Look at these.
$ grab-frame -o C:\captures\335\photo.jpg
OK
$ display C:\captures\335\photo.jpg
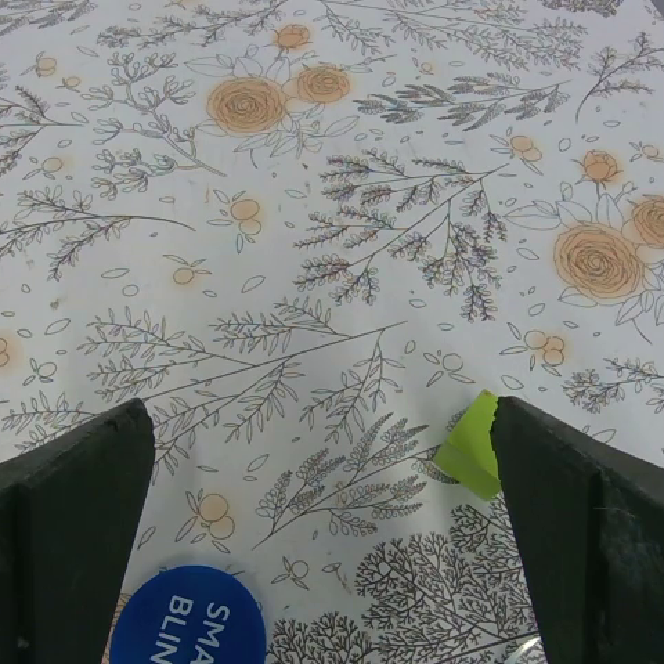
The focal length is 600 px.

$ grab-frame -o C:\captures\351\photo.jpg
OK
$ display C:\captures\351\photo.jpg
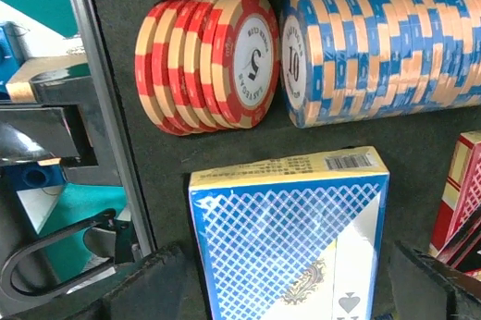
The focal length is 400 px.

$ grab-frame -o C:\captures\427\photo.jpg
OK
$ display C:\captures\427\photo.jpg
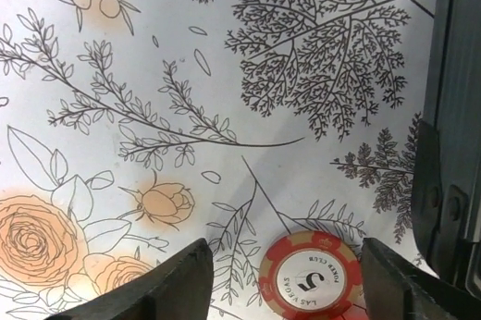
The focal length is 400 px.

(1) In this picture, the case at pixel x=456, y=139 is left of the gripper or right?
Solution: Right.
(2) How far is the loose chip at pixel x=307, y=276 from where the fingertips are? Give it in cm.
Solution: 1.6 cm.
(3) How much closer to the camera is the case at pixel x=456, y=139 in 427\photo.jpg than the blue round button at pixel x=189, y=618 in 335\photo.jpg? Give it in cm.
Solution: 9.1 cm.
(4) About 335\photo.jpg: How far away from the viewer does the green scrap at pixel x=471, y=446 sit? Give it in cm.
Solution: 19.7 cm.
